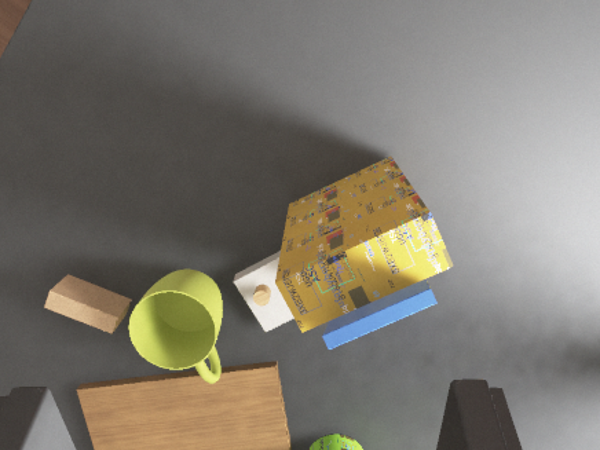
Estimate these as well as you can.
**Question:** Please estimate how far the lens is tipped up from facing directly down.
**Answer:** Around 16°

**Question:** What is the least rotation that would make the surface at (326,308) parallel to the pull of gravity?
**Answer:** Around 90°

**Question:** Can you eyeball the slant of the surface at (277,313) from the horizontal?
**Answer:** Around 0°

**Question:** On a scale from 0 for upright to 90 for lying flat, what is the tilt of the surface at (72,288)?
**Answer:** Around 0°

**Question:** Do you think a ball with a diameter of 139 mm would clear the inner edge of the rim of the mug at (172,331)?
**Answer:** No

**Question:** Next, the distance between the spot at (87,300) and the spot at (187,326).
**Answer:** Around 102 mm

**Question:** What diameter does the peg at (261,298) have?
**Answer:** Around 16 mm

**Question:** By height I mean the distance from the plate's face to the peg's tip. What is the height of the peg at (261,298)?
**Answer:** Around 17 mm

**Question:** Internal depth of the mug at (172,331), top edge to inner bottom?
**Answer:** Around 66 mm

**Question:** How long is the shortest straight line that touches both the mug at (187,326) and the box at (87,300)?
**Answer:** Around 19 mm

